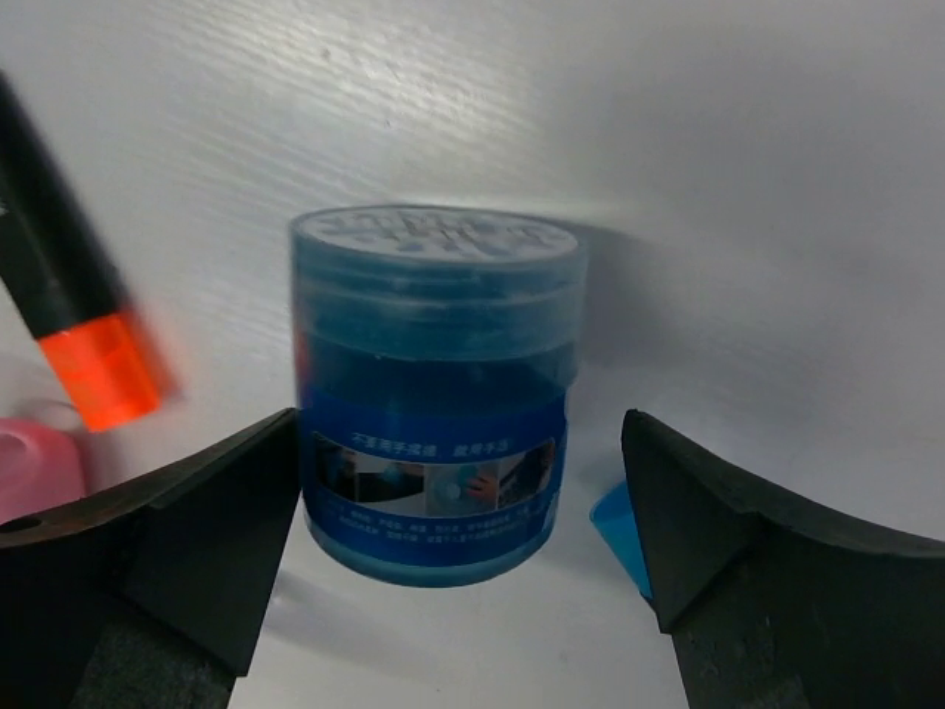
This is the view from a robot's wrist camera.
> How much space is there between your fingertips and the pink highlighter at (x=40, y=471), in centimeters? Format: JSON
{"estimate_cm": 13.6}
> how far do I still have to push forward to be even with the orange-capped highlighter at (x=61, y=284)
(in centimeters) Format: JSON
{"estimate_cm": 3.8}
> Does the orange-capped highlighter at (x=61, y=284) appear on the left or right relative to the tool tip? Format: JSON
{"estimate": "left"}
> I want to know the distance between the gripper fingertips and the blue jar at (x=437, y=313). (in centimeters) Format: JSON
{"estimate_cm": 5.1}
